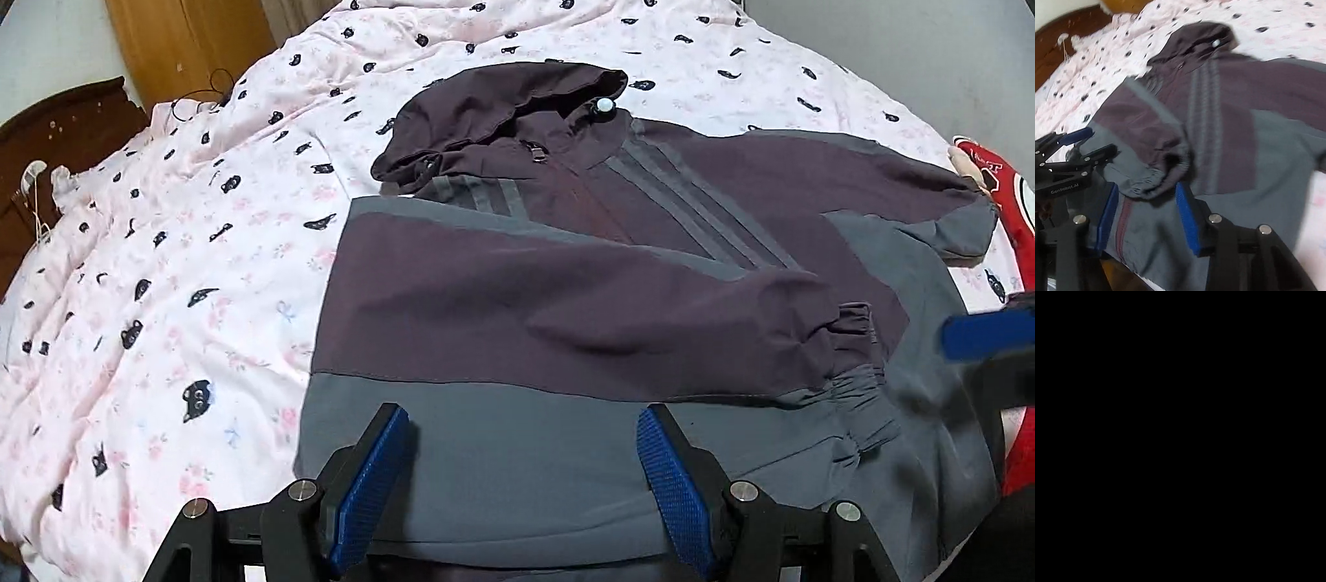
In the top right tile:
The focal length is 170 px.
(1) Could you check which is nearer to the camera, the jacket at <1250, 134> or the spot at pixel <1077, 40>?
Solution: The jacket at <1250, 134> is the nearer one.
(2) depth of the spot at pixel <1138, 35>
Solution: About 802 mm from the camera.
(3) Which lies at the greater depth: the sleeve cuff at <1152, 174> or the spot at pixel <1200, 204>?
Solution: The sleeve cuff at <1152, 174> is the farther one.
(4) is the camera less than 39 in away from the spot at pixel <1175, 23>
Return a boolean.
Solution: True
